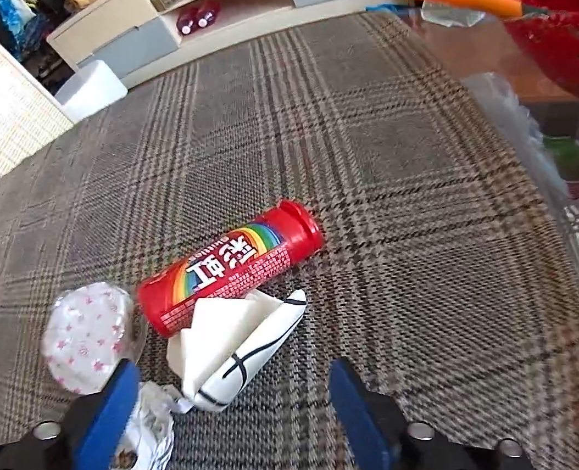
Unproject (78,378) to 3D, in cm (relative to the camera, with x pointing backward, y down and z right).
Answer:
(-14.3, 7.6, -11.2)

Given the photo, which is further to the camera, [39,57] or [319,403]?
[39,57]

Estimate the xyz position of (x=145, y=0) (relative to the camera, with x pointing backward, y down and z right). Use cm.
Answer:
(-101.6, -95.8, -50.5)

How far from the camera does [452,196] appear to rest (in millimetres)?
176

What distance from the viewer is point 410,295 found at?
0.155 meters

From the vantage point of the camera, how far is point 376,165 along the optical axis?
0.661 ft

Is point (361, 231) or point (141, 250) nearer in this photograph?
point (361, 231)

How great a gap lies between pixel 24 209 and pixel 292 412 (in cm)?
39.9

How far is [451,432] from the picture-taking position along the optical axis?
11.6cm

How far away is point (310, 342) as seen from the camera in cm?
15.6

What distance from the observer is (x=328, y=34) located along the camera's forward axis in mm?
308

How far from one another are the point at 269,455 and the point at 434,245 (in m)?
0.131

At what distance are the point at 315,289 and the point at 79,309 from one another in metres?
0.135

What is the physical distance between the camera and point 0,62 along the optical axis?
26.53 inches

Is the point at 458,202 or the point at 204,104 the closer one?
the point at 458,202

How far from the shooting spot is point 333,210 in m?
0.193

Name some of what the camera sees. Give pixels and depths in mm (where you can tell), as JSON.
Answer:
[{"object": "crumpled paper ball", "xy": [150, 441]}, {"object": "red candy tube", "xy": [232, 268], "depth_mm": 148}]

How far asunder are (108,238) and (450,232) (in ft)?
0.785
